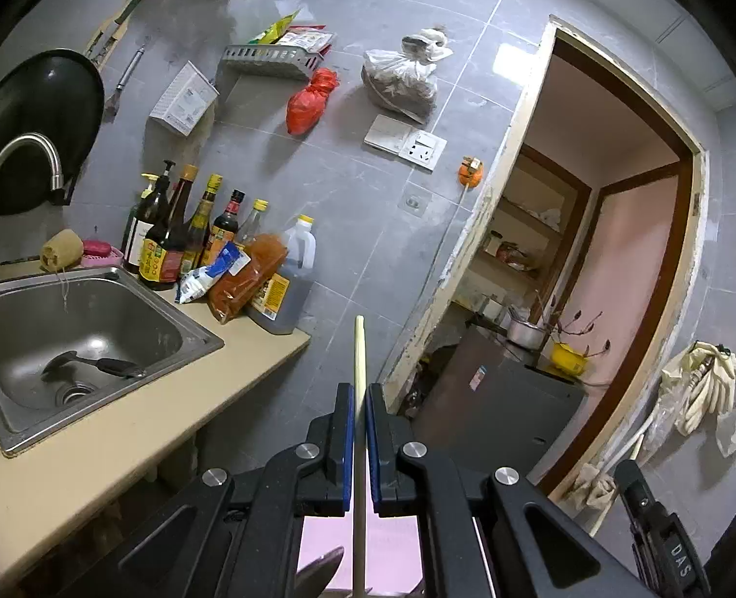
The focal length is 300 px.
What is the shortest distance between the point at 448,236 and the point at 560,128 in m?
1.791

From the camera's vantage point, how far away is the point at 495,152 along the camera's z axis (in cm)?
59.1

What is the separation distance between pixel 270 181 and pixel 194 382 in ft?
1.682

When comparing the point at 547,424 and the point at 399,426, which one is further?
the point at 547,424

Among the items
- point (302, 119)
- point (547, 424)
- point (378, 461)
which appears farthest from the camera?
point (547, 424)

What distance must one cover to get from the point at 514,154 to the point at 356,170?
1.237ft

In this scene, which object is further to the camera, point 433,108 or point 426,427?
point 426,427

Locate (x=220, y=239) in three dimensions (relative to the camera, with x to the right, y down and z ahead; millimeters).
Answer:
(-345, -144, 637)

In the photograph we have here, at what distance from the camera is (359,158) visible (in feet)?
2.076

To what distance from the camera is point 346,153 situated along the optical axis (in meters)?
0.636

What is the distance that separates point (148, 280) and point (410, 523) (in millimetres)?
632

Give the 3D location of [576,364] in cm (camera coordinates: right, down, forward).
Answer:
(92.1, 27.1, 106.6)

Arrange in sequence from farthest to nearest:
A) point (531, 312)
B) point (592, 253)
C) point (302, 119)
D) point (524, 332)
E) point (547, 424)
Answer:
point (531, 312), point (592, 253), point (524, 332), point (547, 424), point (302, 119)

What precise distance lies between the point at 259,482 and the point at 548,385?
4.026 ft

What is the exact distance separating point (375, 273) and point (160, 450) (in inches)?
21.20

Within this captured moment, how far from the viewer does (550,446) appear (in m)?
1.050

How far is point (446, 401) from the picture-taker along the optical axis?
1.297 metres

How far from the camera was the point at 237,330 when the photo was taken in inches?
21.65

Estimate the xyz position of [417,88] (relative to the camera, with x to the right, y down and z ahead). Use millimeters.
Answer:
(107, -445, 512)

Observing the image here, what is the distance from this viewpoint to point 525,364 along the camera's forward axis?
3.375 ft

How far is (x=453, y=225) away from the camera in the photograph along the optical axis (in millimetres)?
630

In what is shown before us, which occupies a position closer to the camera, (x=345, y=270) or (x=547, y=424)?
(x=345, y=270)

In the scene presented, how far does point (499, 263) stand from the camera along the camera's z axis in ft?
6.139
